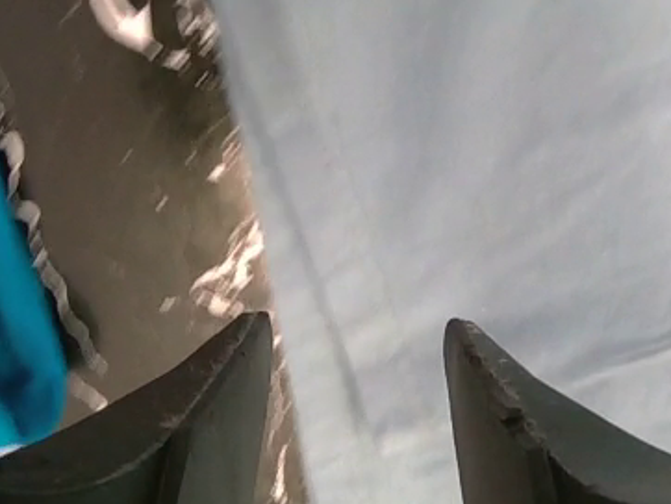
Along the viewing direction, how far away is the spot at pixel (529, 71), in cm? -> 23.0 cm
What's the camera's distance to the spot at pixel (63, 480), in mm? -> 64 mm
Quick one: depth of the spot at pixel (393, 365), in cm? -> 26.9 cm
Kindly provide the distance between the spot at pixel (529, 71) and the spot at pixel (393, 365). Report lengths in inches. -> 4.6 in
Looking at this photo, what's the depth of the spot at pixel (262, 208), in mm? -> 248 mm
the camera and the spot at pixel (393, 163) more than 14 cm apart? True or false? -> True
